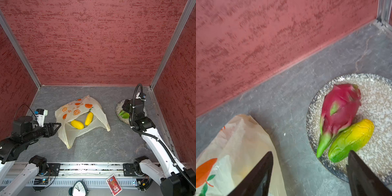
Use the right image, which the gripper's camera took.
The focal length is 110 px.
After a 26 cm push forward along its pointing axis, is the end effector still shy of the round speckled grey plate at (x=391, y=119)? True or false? False
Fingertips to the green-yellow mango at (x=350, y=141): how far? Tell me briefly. Something like 17.8 cm.
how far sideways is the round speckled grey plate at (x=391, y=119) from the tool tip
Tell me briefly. For the round speckled grey plate at (x=391, y=119): 20.0 cm right.
